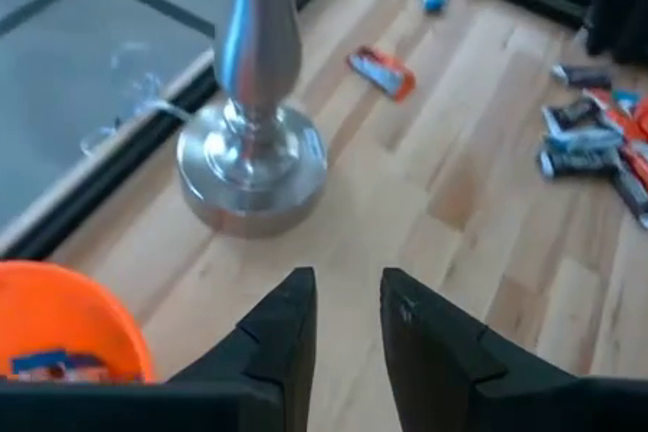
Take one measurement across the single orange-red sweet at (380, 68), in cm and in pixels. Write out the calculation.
Physical size: about 7.5 cm
Edge pixels: (358, 51), (411, 92)
Size in pixels = sqrt((411 - 358)^2 + (92 - 51)^2) = 67 px
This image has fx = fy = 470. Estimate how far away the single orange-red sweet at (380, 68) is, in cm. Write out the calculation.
Distance = focal length * physical size / size in pixels = 470 * 7.5 / 67 = 52.6 cm
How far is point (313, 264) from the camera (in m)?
0.387
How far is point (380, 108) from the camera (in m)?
0.491
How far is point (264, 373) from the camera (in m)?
0.060
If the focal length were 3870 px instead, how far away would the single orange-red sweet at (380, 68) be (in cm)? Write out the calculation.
Distance = focal length * physical size / size in pixels = 3870 * 7.5 / 67 = 433.2 cm
